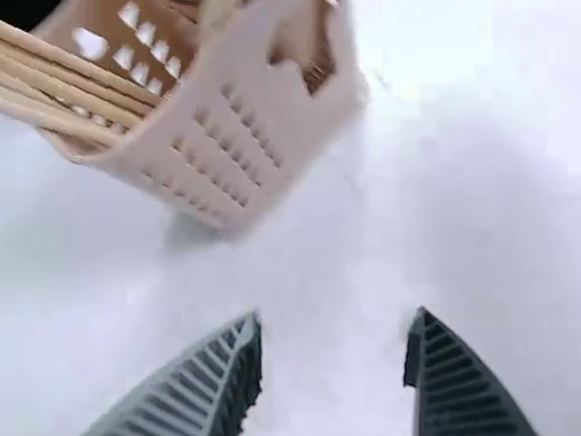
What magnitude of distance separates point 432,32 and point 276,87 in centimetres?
16.2

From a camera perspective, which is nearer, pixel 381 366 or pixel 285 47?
pixel 285 47

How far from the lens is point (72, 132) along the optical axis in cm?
20.3

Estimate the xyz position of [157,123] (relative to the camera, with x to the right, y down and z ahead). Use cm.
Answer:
(-5.0, -3.6, 19.6)

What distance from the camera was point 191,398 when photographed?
0.097 meters

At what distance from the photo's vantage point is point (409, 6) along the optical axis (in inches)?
13.99

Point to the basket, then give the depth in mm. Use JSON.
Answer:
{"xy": [246, 150], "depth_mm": 260}

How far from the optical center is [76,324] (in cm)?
35.4

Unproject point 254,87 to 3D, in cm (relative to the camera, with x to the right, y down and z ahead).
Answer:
(-1.5, -5.6, 22.3)

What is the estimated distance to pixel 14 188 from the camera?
39.8cm

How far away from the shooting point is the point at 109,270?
0.358 metres

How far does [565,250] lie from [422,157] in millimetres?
97

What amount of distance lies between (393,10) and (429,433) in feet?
1.072

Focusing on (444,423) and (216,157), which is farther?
(216,157)

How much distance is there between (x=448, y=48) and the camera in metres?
0.340

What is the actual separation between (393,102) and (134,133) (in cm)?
19.6

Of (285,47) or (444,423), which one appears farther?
(285,47)

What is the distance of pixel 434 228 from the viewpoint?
31.0 cm
